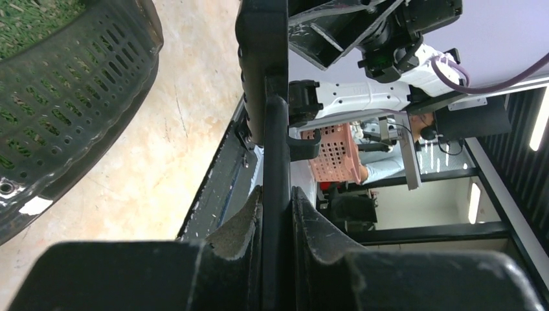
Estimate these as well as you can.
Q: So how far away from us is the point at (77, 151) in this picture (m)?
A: 0.168 metres
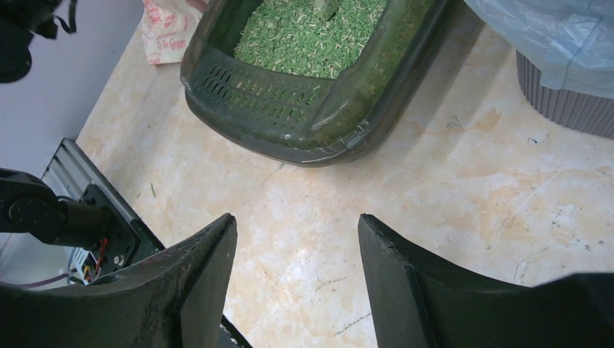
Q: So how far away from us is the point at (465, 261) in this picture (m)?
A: 0.227 metres
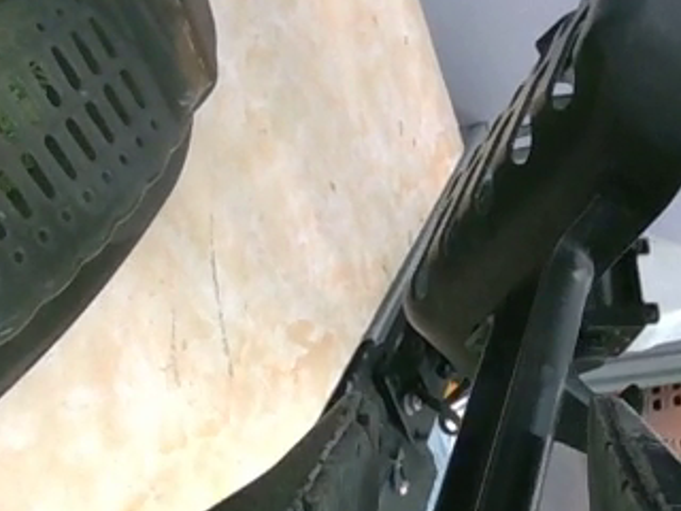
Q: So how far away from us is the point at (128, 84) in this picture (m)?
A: 0.272 metres
